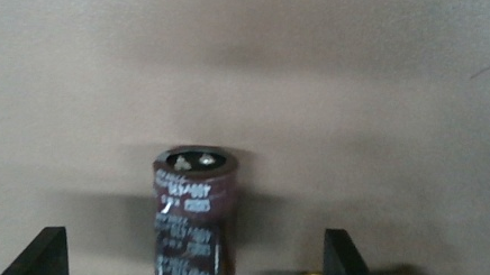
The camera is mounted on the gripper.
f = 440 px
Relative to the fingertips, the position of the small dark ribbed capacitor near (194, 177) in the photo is higher.
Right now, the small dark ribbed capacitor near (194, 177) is 4.0 cm from the gripper tips.
